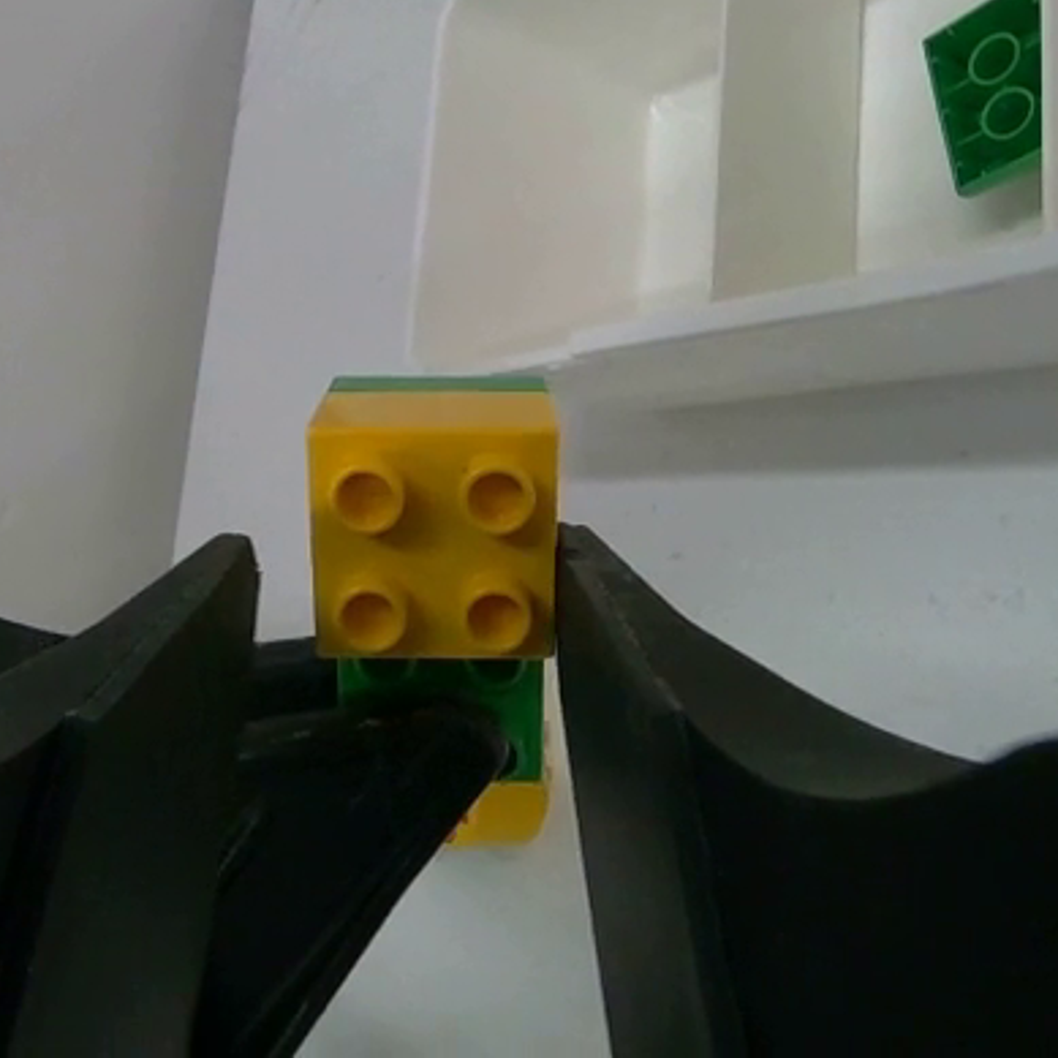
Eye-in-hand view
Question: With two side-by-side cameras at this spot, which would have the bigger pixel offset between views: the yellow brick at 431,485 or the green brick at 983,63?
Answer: the yellow brick

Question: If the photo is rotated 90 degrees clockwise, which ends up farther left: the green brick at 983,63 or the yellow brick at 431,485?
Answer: the yellow brick

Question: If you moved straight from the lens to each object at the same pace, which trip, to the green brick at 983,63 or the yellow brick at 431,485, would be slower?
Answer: the green brick

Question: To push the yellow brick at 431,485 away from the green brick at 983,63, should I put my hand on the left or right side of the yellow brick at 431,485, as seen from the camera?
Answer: right

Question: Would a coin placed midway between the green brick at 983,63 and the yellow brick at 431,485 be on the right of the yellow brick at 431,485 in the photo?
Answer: yes

